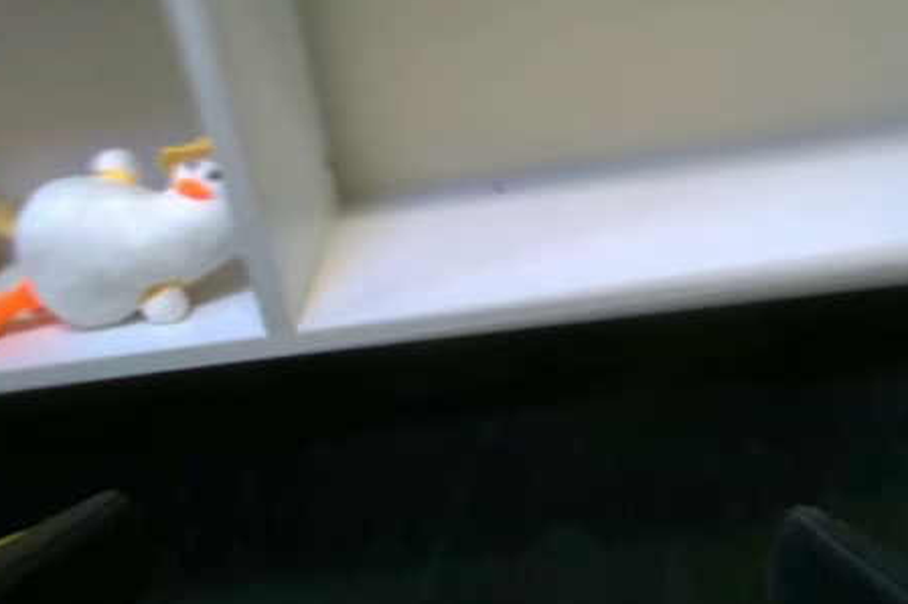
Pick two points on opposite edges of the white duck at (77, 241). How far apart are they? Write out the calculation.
True span ≈ 8.0 cm
Edge pixels: (69, 178), (88, 326)
Span in pixels = √((88 - 69)² + (326 - 178)²) = 149 px
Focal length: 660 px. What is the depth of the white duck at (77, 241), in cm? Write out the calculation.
Distance from the camera = focal length × true span / span in pixels = 660 × 8.0 / 149 = 35.4 cm
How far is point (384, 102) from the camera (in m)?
0.467
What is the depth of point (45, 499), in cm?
34.0
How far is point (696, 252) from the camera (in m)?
0.348
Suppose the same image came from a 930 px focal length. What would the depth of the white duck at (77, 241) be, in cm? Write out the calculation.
Distance from the camera = focal length × true span / span in pixels = 930 × 8.0 / 149 = 49.9 cm
